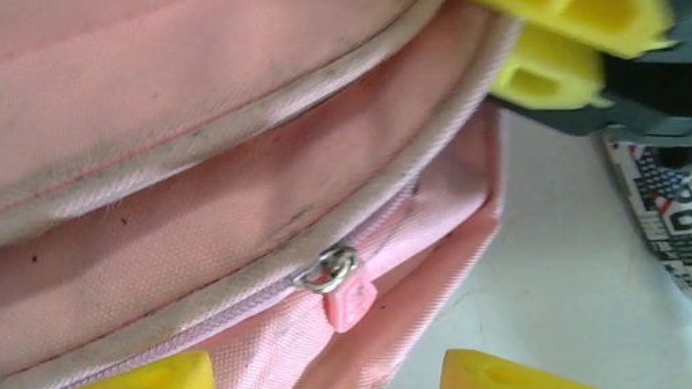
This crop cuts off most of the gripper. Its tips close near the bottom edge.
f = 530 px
Counting only the direction the gripper points, the flag-printed packet is ahead of the jaw tips by 21 centimetres.
The lateral move that lines the hand up with the flag-printed packet is 22 centimetres to the right.
